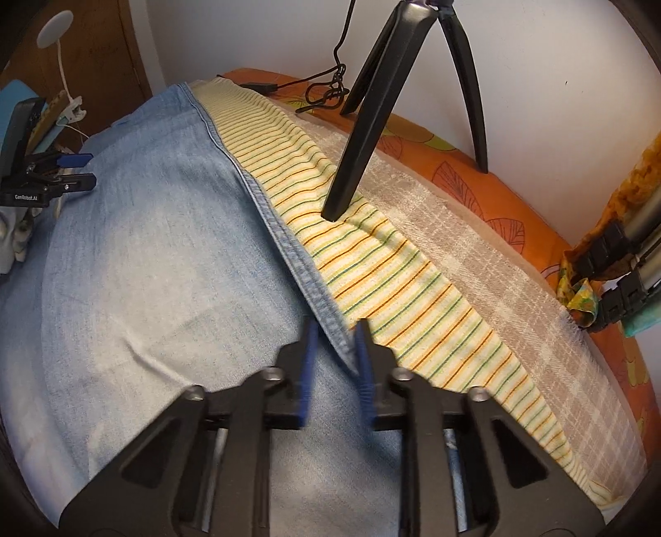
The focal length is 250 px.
Distance between the spot seen at (495, 281) and the black tripod seen at (364, 136) please
(Unit: mm) Digits only.
125

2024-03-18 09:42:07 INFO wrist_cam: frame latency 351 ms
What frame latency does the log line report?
The log line reports a frame latency of 351 ms.

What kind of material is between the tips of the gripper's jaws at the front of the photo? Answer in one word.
Fabric

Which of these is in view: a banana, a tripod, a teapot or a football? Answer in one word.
Tripod

Compared with the spot seen at (144, 247), is the point at (127, 371) closer to the camera? Return a boolean.
true

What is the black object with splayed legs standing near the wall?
It is a tripod.

